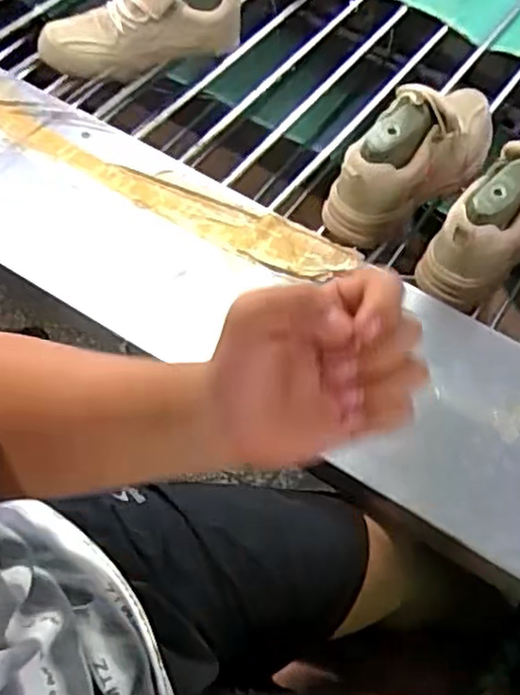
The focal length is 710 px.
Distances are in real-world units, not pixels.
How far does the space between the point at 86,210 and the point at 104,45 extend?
0.291 m

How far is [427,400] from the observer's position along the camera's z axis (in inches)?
27.93

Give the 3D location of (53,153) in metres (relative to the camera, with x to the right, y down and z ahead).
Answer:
(-0.255, -0.238, 0.936)

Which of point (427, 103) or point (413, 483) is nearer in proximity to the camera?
point (413, 483)

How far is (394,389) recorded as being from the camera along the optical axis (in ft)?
1.033

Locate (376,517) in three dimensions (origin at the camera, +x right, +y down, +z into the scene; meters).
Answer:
(0.124, 0.182, 0.727)

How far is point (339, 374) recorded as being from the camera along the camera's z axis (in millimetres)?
316

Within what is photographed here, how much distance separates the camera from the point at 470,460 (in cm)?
68.7

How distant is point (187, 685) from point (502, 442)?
384 mm

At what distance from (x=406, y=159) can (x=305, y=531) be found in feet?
1.450

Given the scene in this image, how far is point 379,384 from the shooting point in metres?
0.313

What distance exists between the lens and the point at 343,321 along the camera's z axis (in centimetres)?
30.9

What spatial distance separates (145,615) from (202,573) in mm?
60

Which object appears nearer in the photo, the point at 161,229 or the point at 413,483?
the point at 413,483

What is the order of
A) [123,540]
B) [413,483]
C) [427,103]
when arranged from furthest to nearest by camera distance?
[427,103]
[413,483]
[123,540]

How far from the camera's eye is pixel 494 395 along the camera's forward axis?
0.742 metres

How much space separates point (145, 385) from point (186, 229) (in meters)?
0.513

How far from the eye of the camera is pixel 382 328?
0.307 meters

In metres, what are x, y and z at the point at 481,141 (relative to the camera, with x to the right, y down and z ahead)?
(0.293, -0.264, 0.930)

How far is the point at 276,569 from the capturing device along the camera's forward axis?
2.039 ft

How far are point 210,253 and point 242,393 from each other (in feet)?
1.702

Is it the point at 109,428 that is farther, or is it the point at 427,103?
the point at 427,103

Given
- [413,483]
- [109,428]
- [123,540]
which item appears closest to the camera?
[109,428]
